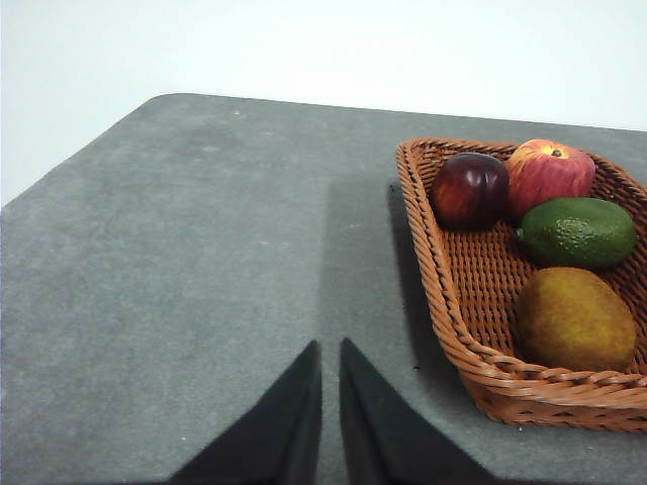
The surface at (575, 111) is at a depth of 28.0 inches.
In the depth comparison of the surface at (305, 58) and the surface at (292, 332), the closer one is the surface at (292, 332).
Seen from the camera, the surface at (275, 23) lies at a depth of 25.5 inches.
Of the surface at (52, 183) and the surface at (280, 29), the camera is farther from the surface at (280, 29).
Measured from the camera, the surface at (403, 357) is 11.0 inches away.
